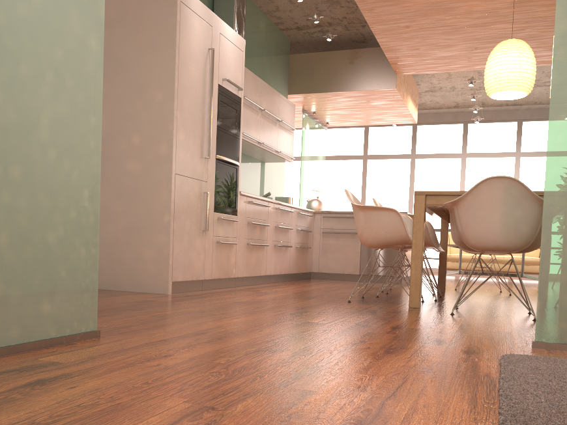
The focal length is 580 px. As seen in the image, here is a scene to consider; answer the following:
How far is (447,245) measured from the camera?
19.1 feet

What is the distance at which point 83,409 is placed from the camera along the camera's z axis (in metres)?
1.21

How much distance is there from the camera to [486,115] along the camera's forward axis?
1180cm

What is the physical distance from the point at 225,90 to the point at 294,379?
3.89 metres

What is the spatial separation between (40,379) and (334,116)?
8.67 meters

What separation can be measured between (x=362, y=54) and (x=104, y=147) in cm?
476

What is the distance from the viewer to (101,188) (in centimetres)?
452

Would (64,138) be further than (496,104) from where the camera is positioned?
No

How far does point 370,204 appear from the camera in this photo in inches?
493

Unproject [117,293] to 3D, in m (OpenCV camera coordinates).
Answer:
(-1.22, 0.59, 4.18)

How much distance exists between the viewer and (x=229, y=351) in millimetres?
1979

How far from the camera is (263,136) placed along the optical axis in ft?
22.2

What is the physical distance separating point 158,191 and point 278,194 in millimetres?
4060

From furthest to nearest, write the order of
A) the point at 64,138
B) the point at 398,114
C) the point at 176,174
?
the point at 398,114, the point at 176,174, the point at 64,138

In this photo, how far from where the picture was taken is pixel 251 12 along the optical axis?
7350mm

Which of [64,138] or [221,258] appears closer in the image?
[64,138]

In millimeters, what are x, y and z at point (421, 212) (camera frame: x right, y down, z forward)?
(952, 3, 3982)

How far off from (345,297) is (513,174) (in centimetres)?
817

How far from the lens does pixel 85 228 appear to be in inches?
83.7

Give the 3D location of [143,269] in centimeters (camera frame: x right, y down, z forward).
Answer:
(-106, 43, 434)

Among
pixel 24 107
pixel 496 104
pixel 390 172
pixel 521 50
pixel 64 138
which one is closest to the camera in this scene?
pixel 24 107

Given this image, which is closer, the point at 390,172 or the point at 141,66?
the point at 141,66

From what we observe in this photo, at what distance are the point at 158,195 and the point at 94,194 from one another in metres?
2.17
